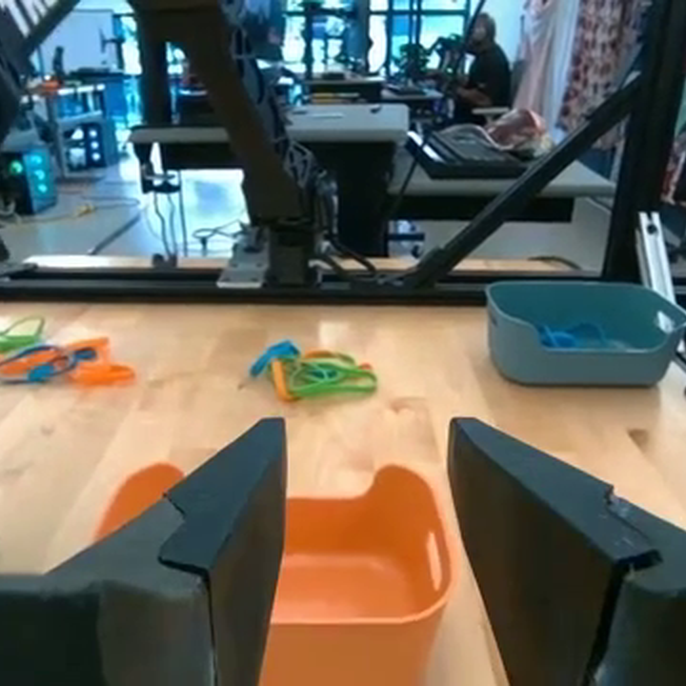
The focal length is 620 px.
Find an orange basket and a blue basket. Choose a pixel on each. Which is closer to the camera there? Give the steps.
Orange basket: pixel (366, 570), depth ≈ 32.3 cm
Blue basket: pixel (578, 332), depth ≈ 57.7 cm
Comparison: 32.3 < 57.7
Closer to the camera: orange basket
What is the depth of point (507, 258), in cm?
89.5
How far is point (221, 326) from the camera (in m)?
0.63
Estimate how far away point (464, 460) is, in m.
0.10
